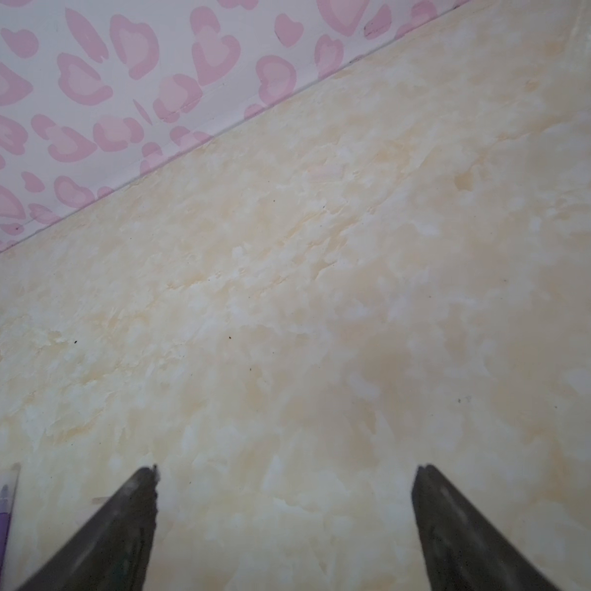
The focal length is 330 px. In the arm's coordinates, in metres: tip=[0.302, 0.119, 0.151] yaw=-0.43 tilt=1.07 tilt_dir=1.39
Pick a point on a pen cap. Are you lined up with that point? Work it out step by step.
Pen cap: at (5, 489)
Where the gripper would land if lowered straight down: (376, 503)
Error right in the picture ≈ -0.358 m
Error up in the picture ≈ 0.012 m
Picture right, in the arm's axes = (cos(yaw), sin(yaw)) = (cos(-0.43), sin(-0.43)) = (0.909, -0.417)
Picture up, in the arm's axes = (-sin(yaw), cos(yaw)) = (0.417, 0.909)
Move = error right * picture right + error up * picture up = -0.358 * (0.909, -0.417) + 0.012 * (0.417, 0.909) = (-0.320, 0.160) m
Goal = tip + move = (0.302, 0.119) + (-0.320, 0.160) = (-0.018, 0.279) m
Distance to move = sqrt((-0.320)^2 + 0.160^2) = 0.358 m
Lined up (within 0.02 m)? 0.358 >= 0.02, so no
